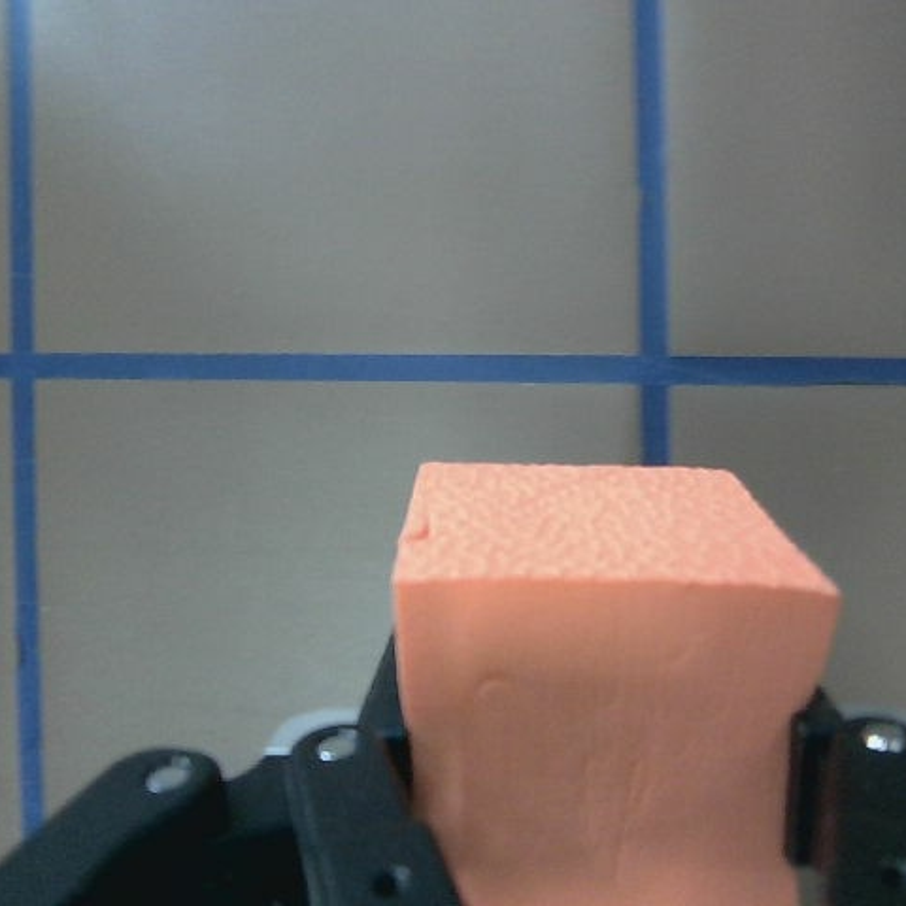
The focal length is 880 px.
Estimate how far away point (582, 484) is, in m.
0.154
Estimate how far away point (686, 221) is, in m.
0.305
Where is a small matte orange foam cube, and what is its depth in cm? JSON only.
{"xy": [614, 627], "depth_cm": 11.5}
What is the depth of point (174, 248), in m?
0.332
